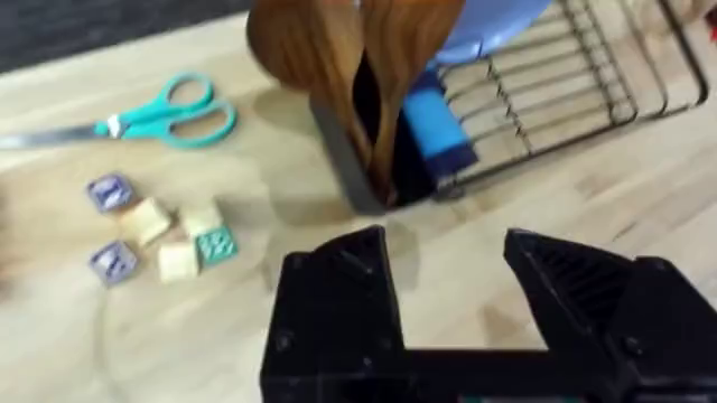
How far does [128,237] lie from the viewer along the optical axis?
0.362m

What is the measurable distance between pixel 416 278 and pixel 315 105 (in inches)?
8.33

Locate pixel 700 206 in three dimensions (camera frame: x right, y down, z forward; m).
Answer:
(0.482, 0.001, 0.569)

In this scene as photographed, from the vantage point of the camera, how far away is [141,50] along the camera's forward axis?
41.8cm

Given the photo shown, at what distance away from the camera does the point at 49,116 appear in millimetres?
383

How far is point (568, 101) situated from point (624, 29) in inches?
6.73

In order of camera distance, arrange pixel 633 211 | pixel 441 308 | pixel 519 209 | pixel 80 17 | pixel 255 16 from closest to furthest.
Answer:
1. pixel 255 16
2. pixel 441 308
3. pixel 519 209
4. pixel 633 211
5. pixel 80 17

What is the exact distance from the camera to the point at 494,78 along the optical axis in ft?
1.702

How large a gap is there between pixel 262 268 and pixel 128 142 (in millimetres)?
178

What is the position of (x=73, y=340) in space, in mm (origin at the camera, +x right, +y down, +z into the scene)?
(-246, 118, 356)

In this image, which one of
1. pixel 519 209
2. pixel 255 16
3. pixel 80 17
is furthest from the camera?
pixel 80 17

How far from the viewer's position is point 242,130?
42.7cm

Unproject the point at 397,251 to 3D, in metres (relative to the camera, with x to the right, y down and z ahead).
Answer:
(0.046, 0.050, 0.444)

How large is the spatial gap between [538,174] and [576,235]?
0.089m

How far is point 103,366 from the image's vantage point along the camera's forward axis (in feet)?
1.174

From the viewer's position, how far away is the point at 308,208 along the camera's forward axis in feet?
1.406

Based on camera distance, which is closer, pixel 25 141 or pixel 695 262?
pixel 25 141

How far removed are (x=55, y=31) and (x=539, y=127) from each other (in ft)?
4.737

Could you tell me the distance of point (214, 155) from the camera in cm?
41.5

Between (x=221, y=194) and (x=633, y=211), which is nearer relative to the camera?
(x=221, y=194)

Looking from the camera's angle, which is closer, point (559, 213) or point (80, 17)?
point (559, 213)

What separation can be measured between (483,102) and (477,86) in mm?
21

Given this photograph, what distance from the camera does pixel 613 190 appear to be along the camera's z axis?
53.5cm
